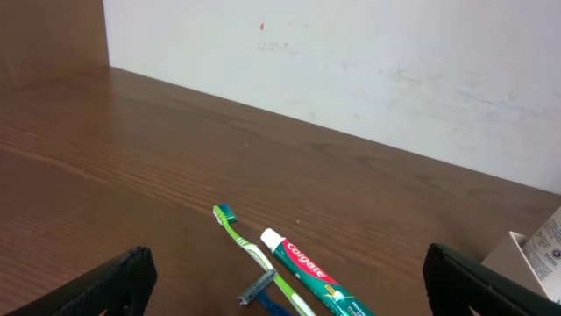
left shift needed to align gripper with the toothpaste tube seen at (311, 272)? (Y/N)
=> N
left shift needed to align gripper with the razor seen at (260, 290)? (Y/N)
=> Y
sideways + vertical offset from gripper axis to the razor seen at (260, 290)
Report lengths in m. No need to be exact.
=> left: 0.02 meters, then down: 0.15 meters
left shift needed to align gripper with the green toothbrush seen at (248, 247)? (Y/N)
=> Y
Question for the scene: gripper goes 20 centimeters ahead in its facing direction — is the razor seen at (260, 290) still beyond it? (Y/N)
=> N
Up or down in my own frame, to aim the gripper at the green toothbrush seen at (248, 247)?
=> down
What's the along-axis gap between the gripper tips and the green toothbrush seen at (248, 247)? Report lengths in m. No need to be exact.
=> approx. 0.15 meters
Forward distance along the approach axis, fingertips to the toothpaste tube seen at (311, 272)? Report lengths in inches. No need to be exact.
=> approx. 5 inches
